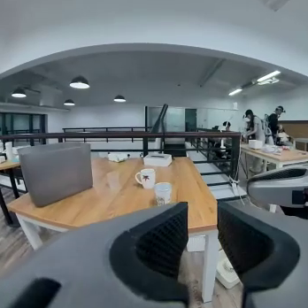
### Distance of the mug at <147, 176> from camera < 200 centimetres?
yep

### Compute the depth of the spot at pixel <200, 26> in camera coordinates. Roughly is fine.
The camera is 128 centimetres from the spot at pixel <200, 26>.

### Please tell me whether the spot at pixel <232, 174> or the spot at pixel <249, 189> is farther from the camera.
I'd go with the spot at pixel <232, 174>.

